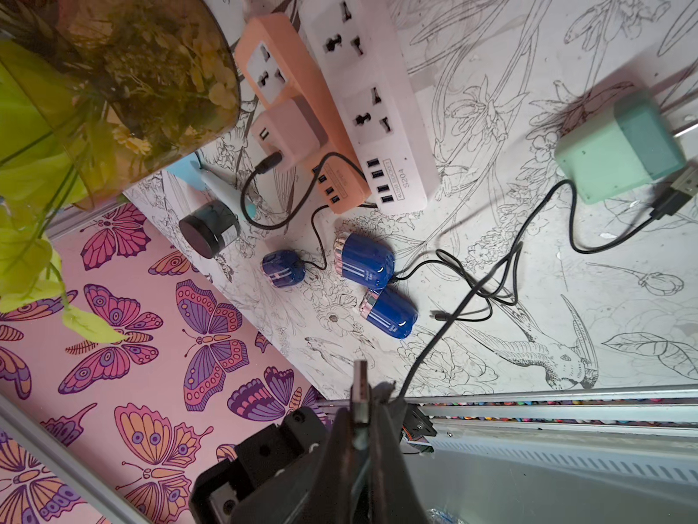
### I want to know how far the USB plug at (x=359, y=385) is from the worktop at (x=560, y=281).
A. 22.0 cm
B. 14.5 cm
A

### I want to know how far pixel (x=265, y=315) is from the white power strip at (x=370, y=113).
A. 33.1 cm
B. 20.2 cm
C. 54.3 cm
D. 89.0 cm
C

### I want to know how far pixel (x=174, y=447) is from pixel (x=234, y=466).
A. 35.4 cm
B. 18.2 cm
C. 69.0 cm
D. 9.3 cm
C

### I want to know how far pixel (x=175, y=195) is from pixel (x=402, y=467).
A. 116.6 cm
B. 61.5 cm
B

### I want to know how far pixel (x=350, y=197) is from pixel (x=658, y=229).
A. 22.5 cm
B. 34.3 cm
A

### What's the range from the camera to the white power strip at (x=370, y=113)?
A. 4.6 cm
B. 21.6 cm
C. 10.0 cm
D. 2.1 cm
B

